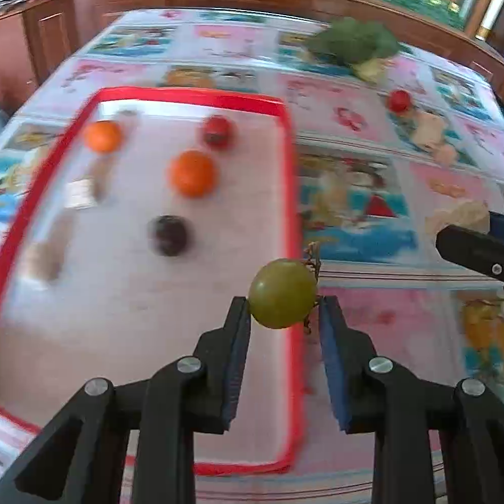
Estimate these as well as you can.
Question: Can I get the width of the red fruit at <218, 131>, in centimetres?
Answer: 2.7 cm

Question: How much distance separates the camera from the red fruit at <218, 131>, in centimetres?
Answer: 24.5 cm

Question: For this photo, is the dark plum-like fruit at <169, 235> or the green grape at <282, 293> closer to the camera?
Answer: The green grape

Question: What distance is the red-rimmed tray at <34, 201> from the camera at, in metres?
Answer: 0.183 m

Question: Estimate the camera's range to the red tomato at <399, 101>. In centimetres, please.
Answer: 36.3 cm

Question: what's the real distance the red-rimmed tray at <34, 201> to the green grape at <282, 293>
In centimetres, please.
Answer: 21.0 cm

